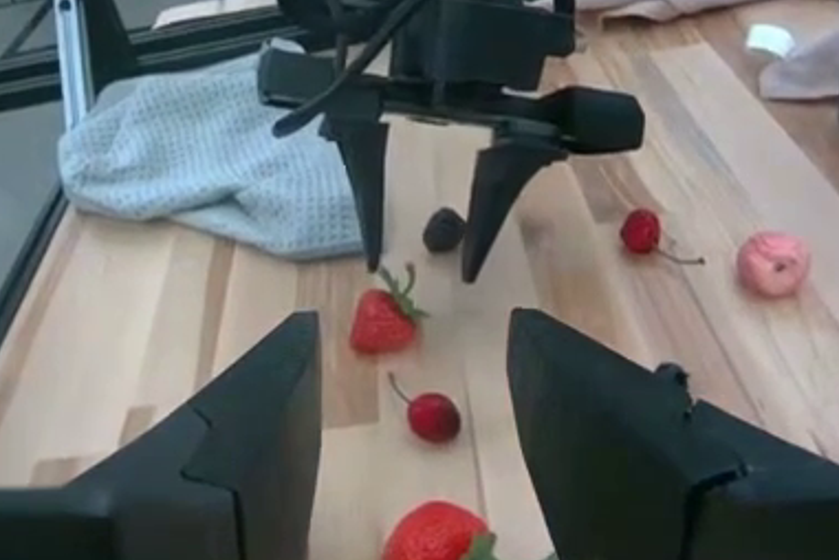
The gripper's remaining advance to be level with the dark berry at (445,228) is 28.9 centimetres.
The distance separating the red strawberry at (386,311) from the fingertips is 25.3 centimetres.
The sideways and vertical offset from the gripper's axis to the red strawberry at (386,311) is 0.8 centimetres to the right and 11.6 centimetres down.
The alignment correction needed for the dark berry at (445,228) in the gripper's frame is 4.5 centimetres to the right and 9.6 centimetres down.
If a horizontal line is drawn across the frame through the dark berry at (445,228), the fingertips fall below it.
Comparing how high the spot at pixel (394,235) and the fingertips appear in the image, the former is higher.
